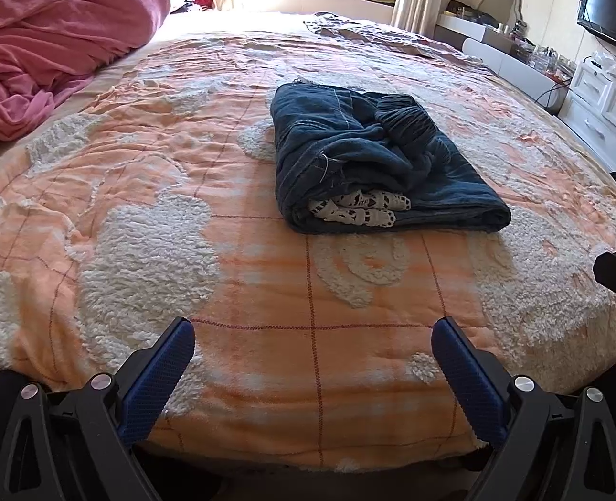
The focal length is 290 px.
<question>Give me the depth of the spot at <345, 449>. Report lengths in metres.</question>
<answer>Approximately 0.134 m.</answer>
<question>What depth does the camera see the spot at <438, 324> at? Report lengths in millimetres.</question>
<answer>Approximately 105 mm.</answer>
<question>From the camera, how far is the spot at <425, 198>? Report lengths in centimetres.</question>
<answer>Maybe 19.9 cm.</answer>
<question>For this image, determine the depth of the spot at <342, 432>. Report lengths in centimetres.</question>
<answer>It's 13.2 cm away.</answer>
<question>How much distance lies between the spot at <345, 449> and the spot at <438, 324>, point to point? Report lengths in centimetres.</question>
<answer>approx 9.0 cm</answer>
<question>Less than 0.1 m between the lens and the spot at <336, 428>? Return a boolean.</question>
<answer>False</answer>
